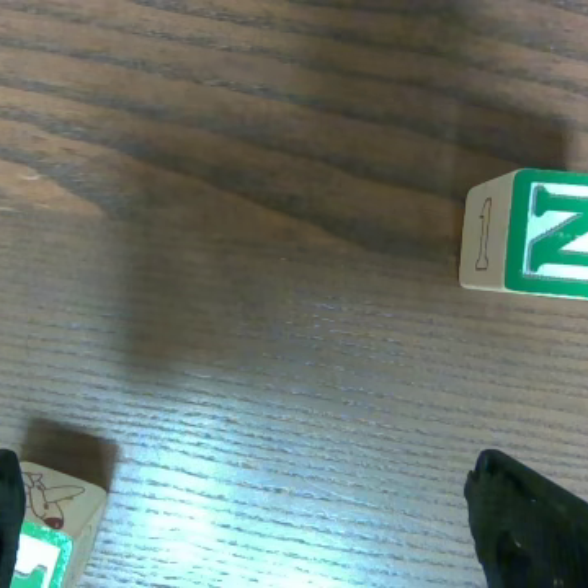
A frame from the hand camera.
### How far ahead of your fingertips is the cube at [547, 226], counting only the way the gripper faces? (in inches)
Looks like 1.9 inches.

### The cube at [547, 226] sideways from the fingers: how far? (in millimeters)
73 millimeters right or so.

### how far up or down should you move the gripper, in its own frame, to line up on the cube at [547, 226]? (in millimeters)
Move 32 millimeters up.

